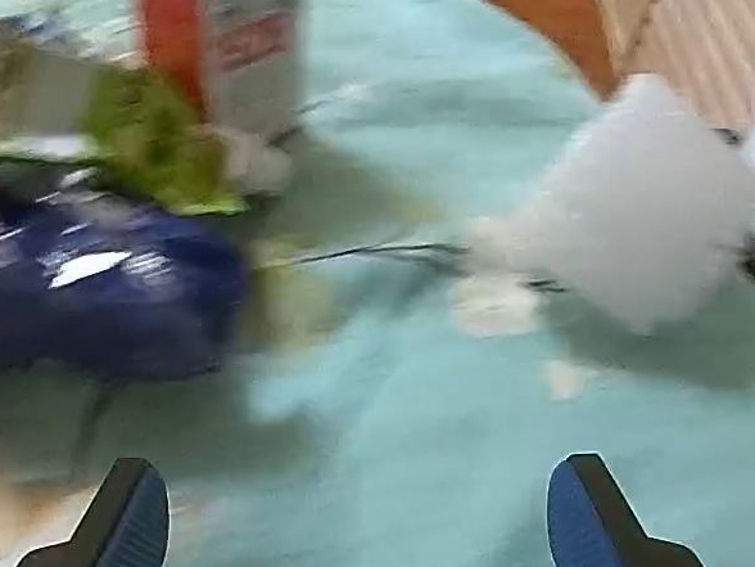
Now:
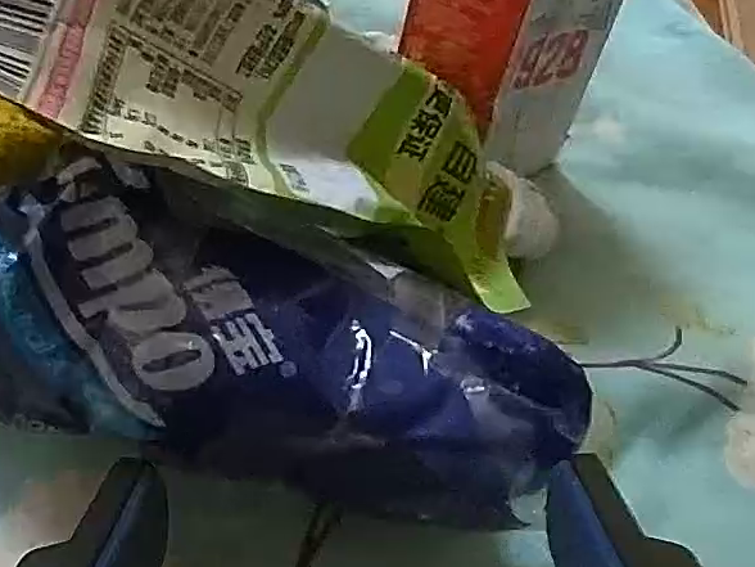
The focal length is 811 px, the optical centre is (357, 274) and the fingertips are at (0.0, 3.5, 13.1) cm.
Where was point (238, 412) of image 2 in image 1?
[1, 304]
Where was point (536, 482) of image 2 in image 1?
[212, 331]
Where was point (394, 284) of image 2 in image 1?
[96, 204]
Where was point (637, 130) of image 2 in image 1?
[382, 85]
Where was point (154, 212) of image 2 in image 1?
out of view
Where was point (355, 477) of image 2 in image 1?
[87, 343]
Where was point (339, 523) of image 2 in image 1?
[120, 394]
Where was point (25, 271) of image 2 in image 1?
out of view
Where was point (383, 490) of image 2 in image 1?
[112, 352]
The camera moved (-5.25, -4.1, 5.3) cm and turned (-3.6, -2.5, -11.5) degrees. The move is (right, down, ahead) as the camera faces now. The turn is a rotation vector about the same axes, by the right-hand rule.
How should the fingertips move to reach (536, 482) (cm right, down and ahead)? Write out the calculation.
Match in image 1: (212, 331)
Lens distortion: small
Corrected for the turn = (212, 331) rotated by (3.6, 2.5, 11.5) degrees = (245, 254)
Parallax in x = 245 - 536 = -291 px
Pixels from centre = 245 - 357 = -112 px
Depth = (focal length * move right - pixels from centre * move ahead) / parallax = (811 * (-5.25) - (-112) * 5.3) / (-291) = (-4257.75 - (-593.6)) / (-291) = -3664.15 / (-291) = 12.6 cm
Right of the camera ≈ 2.9 cm
Down from the camera ≈ 3.4 cm
From the fingertips = (right, down, depth) - fingertips = (2.9, 3.4, 12.6) - (0.0, 3.5, 13.1) = (2.9, -0.1, -0.5) cm
If I closed now, would that point be between the fingertips? maybe
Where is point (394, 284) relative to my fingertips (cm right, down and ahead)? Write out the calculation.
Match in image 1: (96, 204)
Lens distortion: small
Corrected for the turn = (96, 204) rotated by (3.6, 2.5, 11.5) degrees = (156, 107)
Parallax in x = 156 - 394 = -238 px
Pixels from centre = 156 - 357 = -201 px
Depth = (focal length * move right - pixels from centre * move ahead) / parallax = (811 * (-5.25) - (-201) * 5.3) / (-238) = (-4257.75 - (-1065.3)) / (-238) = -3192.45 / (-238) = 13.4 cm
Right of the camera = (x - centre x) * depth / focal length = (394 - 357) * 13.4 / 811 = 0.6 cm
Down from the camera = (y - centre y) * depth / focal length = (284 - 274) * 13.4 / 811 = 0.2 cm
From the fingertips = (right, down, depth) - fingertips = (0.6, 0.2, 13.4) - (0.0, 3.5, 13.1) = (0.6, -3.3, 0.3) cm
If I closed now, would that point be between the fingertips? no
